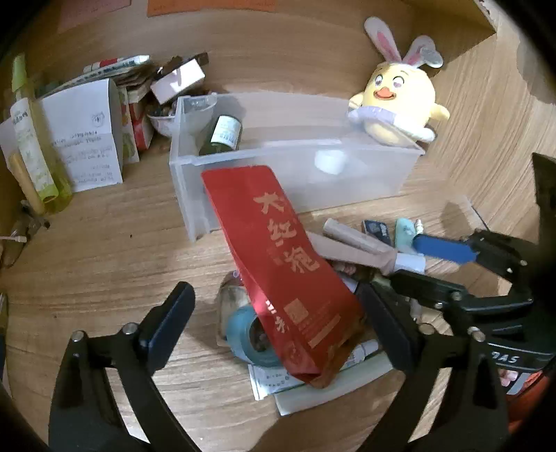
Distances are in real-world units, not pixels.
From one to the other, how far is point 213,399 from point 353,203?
225 mm

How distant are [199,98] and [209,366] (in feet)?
0.89

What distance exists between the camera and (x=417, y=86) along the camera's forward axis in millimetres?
254

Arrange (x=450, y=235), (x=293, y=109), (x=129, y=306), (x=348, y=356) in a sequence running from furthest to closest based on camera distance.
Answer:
(x=293, y=109), (x=450, y=235), (x=129, y=306), (x=348, y=356)

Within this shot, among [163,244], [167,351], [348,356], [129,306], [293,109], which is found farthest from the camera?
[293,109]

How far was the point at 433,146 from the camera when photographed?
34.4cm

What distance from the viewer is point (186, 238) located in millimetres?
171

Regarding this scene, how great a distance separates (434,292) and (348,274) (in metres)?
0.06

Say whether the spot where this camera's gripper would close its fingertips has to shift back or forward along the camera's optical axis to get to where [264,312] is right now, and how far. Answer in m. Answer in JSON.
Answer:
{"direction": "back", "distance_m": 0.035}

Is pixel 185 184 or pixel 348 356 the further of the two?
pixel 185 184

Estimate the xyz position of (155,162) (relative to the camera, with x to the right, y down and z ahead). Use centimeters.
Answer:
(-16.3, -8.3, 24.1)

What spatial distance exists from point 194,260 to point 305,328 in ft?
0.35

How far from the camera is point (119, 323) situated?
0.11m

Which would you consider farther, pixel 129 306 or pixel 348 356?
pixel 129 306

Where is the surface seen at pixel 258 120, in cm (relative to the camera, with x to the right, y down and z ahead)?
(-2.7, -14.3, 26.8)

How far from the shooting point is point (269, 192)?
0.426ft

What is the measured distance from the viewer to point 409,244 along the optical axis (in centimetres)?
18.0

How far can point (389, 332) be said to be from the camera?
0.240 feet

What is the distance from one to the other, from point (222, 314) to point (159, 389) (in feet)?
0.23

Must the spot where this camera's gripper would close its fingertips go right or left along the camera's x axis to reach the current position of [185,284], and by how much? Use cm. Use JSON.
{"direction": "left", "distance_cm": 4.7}

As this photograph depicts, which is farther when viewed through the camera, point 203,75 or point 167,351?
point 203,75

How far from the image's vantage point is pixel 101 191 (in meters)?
0.20

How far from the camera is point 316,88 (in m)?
0.36

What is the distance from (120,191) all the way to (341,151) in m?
0.24

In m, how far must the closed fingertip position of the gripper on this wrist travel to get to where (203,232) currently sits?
0.08

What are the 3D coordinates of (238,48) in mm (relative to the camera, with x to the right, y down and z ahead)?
(-65, -291, 259)

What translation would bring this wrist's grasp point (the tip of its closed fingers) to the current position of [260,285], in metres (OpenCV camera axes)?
(-0.008, -0.007, -0.034)
